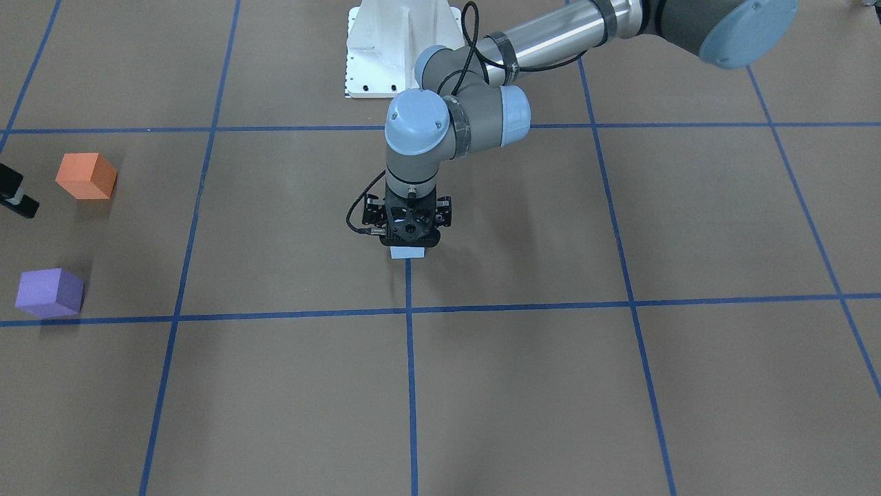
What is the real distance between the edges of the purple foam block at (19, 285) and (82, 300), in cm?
8.5
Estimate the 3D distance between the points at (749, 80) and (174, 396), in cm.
134.6
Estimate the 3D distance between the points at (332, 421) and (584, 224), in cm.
57.7
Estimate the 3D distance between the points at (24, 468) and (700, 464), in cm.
103.0
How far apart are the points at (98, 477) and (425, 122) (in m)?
0.706
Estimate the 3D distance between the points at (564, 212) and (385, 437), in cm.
52.6
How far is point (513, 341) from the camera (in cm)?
81.8
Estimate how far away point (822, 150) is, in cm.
102.1
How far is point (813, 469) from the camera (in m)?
0.758
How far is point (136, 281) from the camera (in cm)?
83.1
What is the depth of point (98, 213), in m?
0.880
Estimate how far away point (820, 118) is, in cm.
106.7
